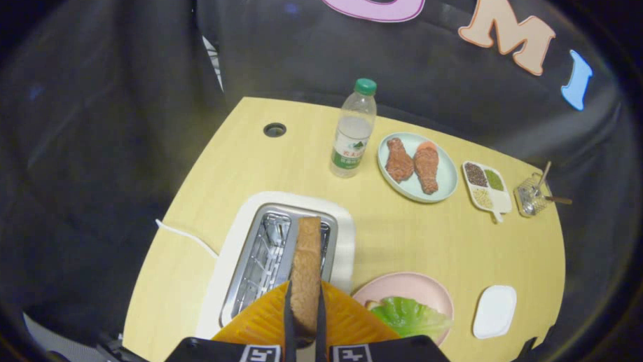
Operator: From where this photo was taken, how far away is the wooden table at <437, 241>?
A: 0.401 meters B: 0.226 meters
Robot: A
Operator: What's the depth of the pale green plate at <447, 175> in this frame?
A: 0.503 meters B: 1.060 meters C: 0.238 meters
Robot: A
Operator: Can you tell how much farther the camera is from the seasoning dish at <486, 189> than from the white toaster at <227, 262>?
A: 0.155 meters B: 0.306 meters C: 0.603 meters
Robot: B
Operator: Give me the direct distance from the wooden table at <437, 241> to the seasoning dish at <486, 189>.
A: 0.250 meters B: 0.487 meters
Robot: A
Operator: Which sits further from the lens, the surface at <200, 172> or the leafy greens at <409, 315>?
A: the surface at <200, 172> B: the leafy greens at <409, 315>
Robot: A
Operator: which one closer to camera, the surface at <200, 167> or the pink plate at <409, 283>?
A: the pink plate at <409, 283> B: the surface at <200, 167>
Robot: A
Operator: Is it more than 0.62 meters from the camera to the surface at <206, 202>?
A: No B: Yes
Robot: A
